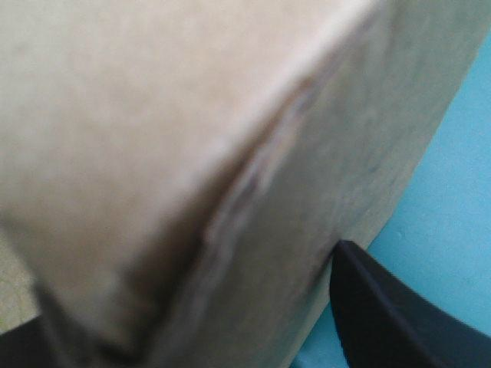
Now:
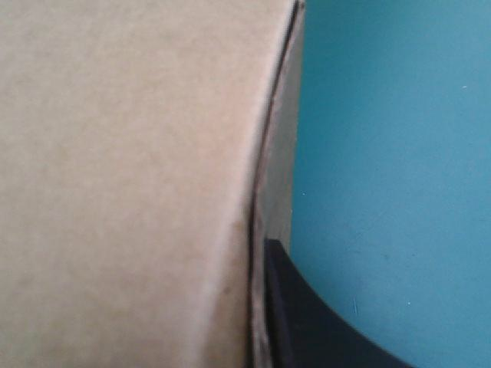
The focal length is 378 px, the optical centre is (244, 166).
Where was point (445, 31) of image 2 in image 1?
out of view
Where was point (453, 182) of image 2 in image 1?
out of view
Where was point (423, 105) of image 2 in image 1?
out of view
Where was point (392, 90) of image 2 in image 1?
out of view
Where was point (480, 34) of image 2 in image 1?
out of view
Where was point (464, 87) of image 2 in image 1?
out of view
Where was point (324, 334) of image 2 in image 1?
on the gripper
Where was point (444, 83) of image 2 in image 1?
out of view
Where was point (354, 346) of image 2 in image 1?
on the gripper
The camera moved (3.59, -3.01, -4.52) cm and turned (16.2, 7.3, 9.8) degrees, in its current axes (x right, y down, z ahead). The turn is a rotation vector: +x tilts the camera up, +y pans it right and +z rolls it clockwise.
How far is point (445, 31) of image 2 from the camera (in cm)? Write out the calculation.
In image 1: out of view, so can't triangulate
Estimated depth ~ 30.9 cm
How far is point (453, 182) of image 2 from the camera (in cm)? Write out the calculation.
In image 1: out of view, so can't triangulate
Estimated depth ~ 25.4 cm
